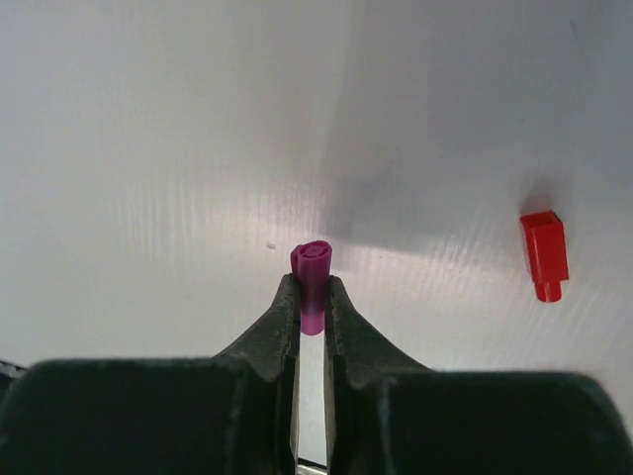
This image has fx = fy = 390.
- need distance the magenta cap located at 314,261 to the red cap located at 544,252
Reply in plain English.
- Best guess: 3.3 inches.
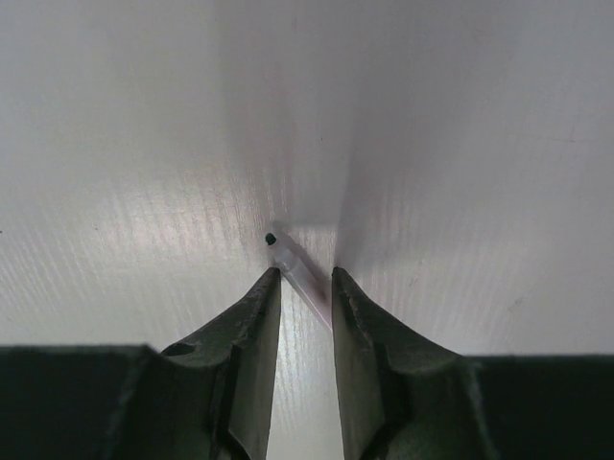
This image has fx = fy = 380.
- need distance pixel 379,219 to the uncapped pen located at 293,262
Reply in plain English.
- Best guess: 1.5 inches.
